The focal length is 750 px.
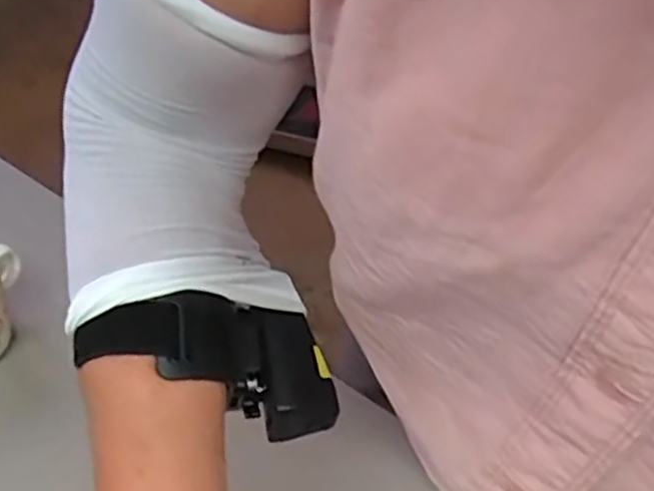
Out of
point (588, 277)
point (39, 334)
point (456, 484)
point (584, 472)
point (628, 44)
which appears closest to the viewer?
point (628, 44)

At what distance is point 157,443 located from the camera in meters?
0.264

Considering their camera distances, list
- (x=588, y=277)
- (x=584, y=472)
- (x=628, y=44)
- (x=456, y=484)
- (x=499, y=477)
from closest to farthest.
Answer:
(x=628, y=44) < (x=588, y=277) < (x=584, y=472) < (x=499, y=477) < (x=456, y=484)

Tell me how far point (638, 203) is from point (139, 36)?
195mm

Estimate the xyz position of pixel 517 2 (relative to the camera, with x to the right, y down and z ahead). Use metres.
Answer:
(0.046, -0.059, 0.186)

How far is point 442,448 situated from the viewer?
317mm

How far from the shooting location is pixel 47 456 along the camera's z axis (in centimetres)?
44.5

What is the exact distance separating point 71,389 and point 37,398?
2.3cm

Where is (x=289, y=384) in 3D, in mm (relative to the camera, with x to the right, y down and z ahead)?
(-16, 58, 311)

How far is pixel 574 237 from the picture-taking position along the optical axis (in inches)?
8.09

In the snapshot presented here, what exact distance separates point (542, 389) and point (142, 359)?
0.141 meters

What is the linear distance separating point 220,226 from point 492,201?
0.140 metres

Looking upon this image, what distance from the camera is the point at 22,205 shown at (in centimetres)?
72.6

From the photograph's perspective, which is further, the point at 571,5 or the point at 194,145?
the point at 194,145

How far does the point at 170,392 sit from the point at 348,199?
96 mm

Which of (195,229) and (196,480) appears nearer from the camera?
(196,480)

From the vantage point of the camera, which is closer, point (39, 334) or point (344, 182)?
point (344, 182)

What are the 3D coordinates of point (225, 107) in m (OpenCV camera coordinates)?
(-0.040, -0.055, 0.296)

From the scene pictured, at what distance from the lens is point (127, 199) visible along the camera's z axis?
29.7cm

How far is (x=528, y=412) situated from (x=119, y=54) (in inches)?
8.23

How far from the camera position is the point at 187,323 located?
0.283 m

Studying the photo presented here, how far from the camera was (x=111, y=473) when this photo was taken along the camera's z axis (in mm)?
264

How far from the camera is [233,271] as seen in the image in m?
0.313
